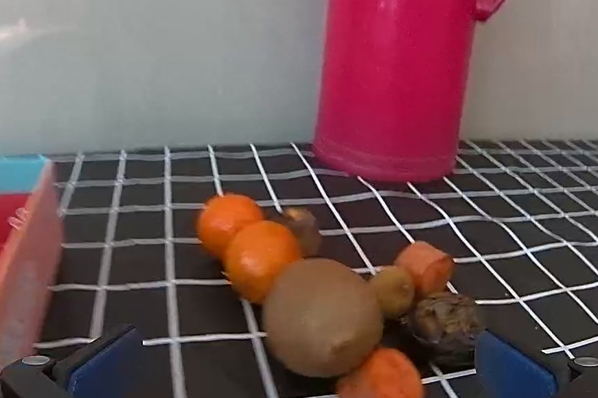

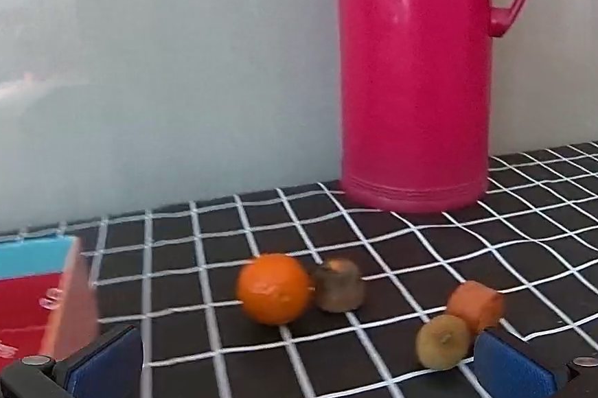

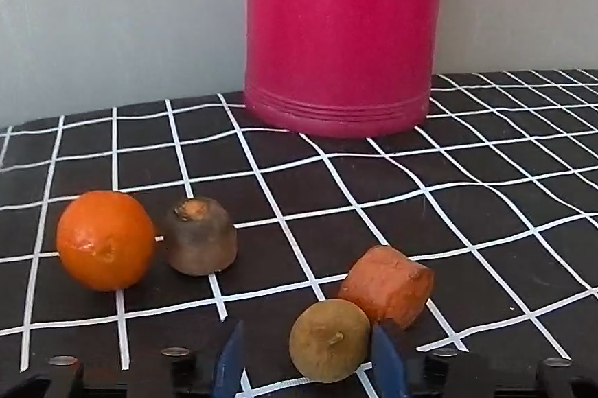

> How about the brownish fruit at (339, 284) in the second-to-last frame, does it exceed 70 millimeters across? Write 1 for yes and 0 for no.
0
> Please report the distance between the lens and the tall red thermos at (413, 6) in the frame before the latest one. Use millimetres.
~358 millimeters
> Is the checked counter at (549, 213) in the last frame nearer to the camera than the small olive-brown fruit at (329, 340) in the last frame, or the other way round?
the small olive-brown fruit
